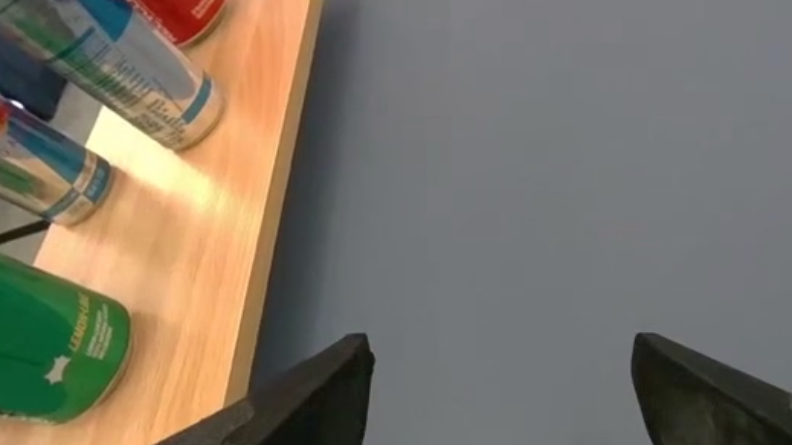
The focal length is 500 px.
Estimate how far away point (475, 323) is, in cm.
23.0
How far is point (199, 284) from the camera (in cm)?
24.6
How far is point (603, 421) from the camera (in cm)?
18.9
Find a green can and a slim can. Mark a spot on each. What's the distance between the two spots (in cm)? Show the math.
Green can: at (46, 329), depth ≈ 21.0 cm
Slim can: at (32, 168), depth ≈ 28.4 cm
Offset in the image plane ≈ 11.0 cm
Depth offset = 28.4 - 21.0 = 7.4 cm
Distance = √(offset in the image plane² + depth offset²) = √(11.0² + 7.4²) = 13.3 cm
